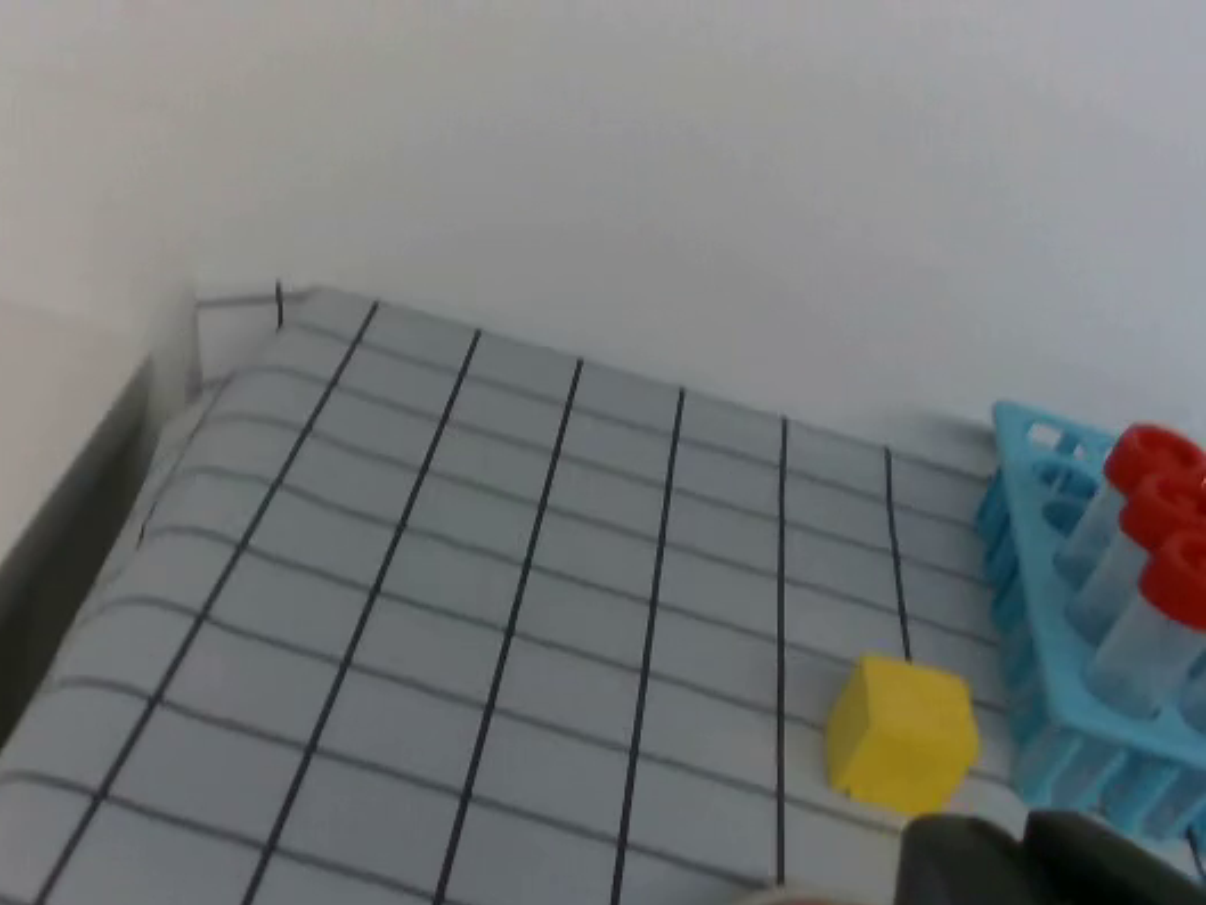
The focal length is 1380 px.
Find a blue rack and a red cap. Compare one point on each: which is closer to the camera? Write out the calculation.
Blue rack: pixel (1086, 757), depth ≈ 46.9 cm
Red cap: pixel (1172, 582), depth ≈ 41.9 cm
Comparison: 41.9 < 46.9
Answer: red cap
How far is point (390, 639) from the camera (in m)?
0.49
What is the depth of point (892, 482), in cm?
65.8
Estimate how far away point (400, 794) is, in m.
0.43
